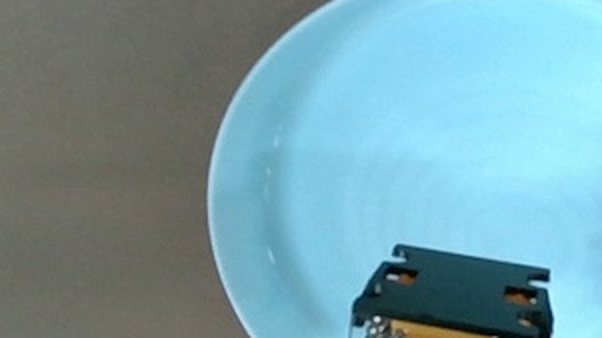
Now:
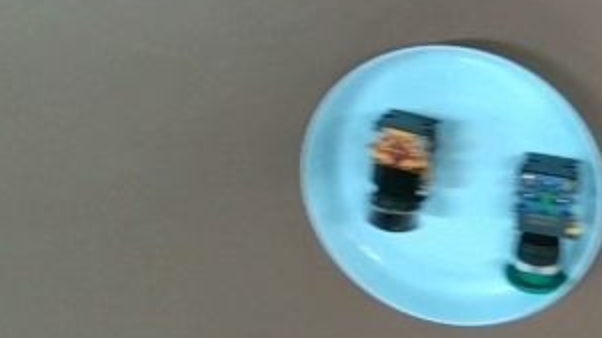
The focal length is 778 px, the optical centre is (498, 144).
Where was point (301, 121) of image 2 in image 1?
[200, 124]
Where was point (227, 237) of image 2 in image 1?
[92, 327]
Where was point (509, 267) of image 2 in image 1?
out of view
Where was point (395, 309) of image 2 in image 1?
out of view
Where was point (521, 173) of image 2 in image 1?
out of view
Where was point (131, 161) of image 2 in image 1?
out of view
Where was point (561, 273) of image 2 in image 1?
out of view
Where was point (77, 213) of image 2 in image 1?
out of view
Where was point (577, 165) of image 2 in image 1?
out of view
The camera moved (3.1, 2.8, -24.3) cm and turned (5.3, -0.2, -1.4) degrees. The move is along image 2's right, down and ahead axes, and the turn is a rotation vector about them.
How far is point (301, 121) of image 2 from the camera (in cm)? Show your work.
In image 1: (200, 124)
Lens distortion: small
Corrected for the turn = (200, 124) rotated by (-5.3, 0.2, 1.4) degrees = (202, 189)
Parallax in x = 202 - 301 = -99 px
Pixels from centre = 202 - 498 = -296 px
Depth = (focal length * move right - pixels from centre * move ahead) / parallax = (778 * 3.1 - (-296) * (-24.3)) / (-99) = (2411.8 - 7192.8) / (-99) = -4781 / (-99) = 48.3 cm
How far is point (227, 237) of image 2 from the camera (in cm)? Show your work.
In image 1: (92, 327)
Lens distortion: small
Corrected for the turn = (92, 327) rotated by (-5.3, 0.2, 1.4) degrees = (80, 394)
Parallax in y = 394 - 237 = 157 px
Pixels from centre = 394 - 144 = 250 px
Depth = (focal length * move down - pixels from centre * move ahead) / parallax = (778 * 2.8 - 250 * (-24.3)) / 157 = (2178.4 - (-6075)) / 157 = 8253.4 / 157 = 52.6 cm
